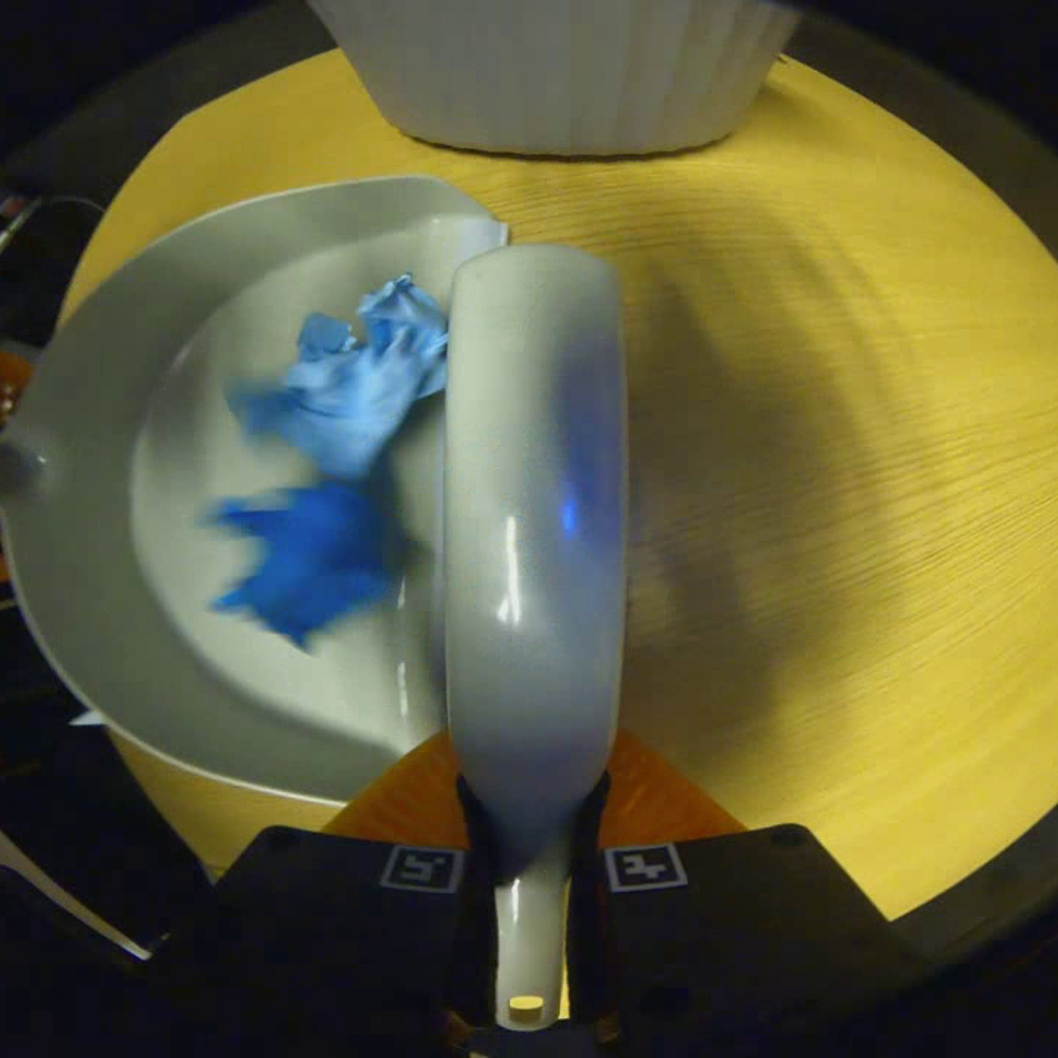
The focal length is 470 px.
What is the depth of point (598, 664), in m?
0.09
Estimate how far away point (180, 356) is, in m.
0.14
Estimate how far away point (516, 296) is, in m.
0.08
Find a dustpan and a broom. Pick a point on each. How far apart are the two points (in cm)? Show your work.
Dustpan: at (171, 441), depth ≈ 14.5 cm
Broom: at (531, 529), depth ≈ 8.3 cm
Gap in the image plane ≈ 14.9 cm
Depth gap = 14.5 − 8.3 = 6.2 cm
Distance = √(gap in the image plane² + depth gap²) = √(14.9² + 6.2²) = 16.1 cm
